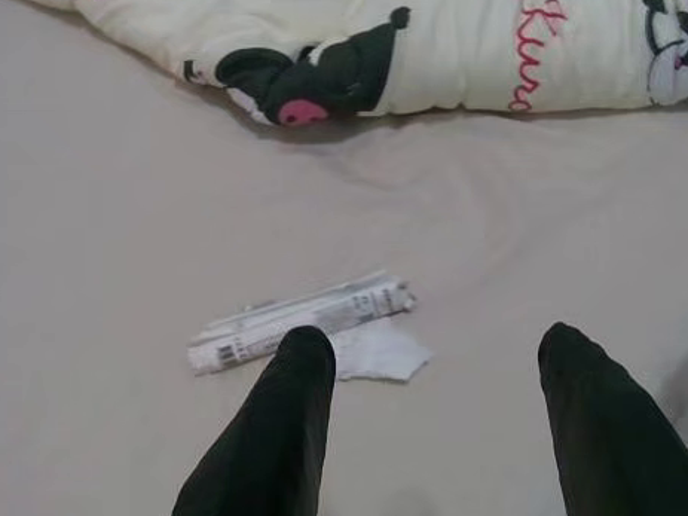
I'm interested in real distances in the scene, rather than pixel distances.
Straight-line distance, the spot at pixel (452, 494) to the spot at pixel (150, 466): 175 mm.
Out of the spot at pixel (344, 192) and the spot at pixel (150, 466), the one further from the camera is the spot at pixel (344, 192).
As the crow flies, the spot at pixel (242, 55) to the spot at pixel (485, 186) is 213 mm.
